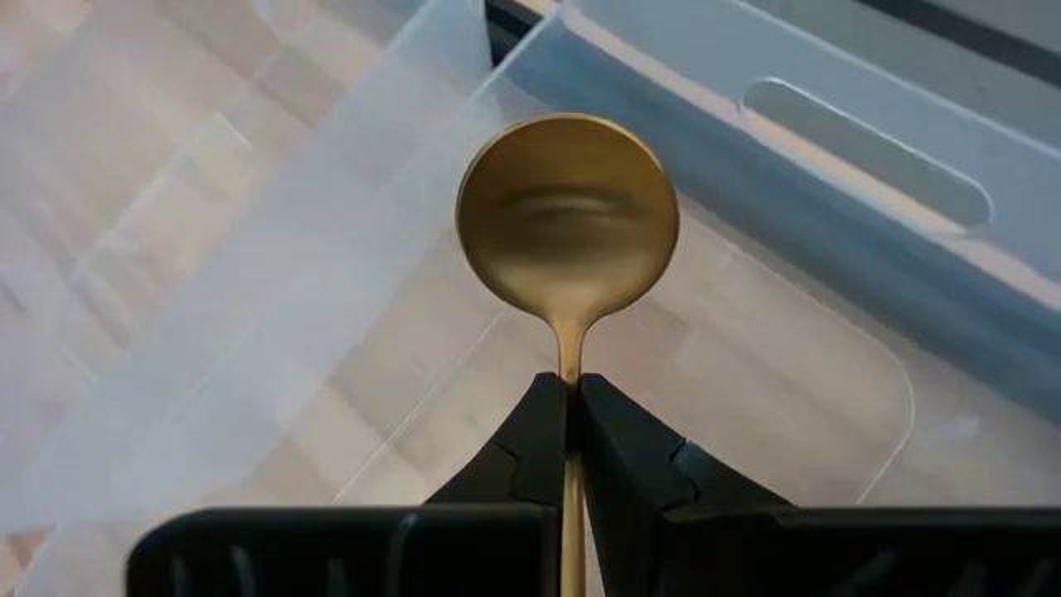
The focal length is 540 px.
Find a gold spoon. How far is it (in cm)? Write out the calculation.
Position in the image: (566, 199)
Edges: (503, 133), (631, 302)
Size in pixels = √((631 - 503)² + (302 - 133)²) = 212 px
Real size ≈ 4.2 cm
Depth = focal length × real size / size in pixels = 540 × 4.2 / 212 = 10.7 cm
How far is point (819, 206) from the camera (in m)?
0.16
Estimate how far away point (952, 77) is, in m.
0.19
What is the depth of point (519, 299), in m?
0.11
